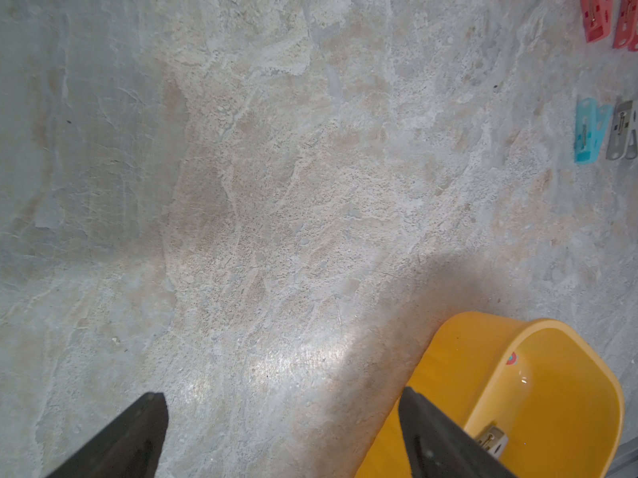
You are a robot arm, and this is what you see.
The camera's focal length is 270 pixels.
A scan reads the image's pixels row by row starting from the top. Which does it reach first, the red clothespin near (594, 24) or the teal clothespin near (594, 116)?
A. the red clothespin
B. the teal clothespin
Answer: A. the red clothespin
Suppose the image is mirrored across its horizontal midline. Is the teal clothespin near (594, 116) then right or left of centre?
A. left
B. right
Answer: B. right
